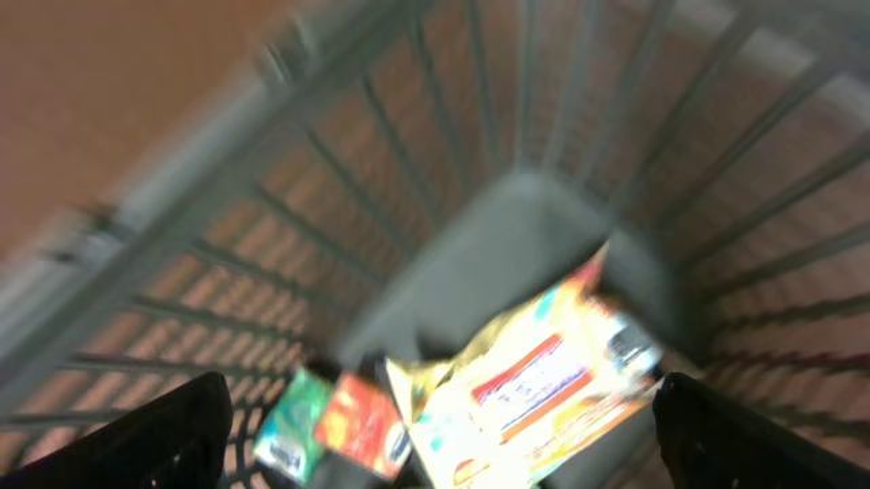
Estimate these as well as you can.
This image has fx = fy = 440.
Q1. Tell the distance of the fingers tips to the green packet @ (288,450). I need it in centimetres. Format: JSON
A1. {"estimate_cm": 29.3}

